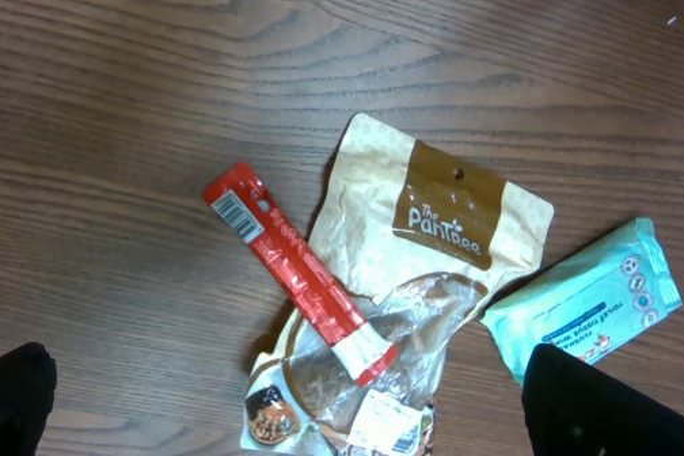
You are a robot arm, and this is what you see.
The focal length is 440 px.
**Question:** If a level laser beam moves downward across the image from its top, which of the teal pack or the red stick packet @ x=236, y=196 does it cross first?
**Answer:** the red stick packet

**Question:** If the teal pack were pushed farther away from the gripper in the camera view, which side of the gripper would it end up on, left or right?
**Answer:** right

**Question:** If you slide a sheet of paper down over the printed photo from its top edge, which of the red stick packet @ x=236, y=196 or the teal pack gets hidden first?
**Answer:** the red stick packet

**Question:** Suppose a robot labels objects in order along a horizontal pass, and the red stick packet @ x=236, y=196 gets a later label than the teal pack. Did it start at the left or right?
**Answer:** right

**Question:** Would the red stick packet @ x=236, y=196 be on the left or right hand side of a person facing the camera head-on?
**Answer:** right

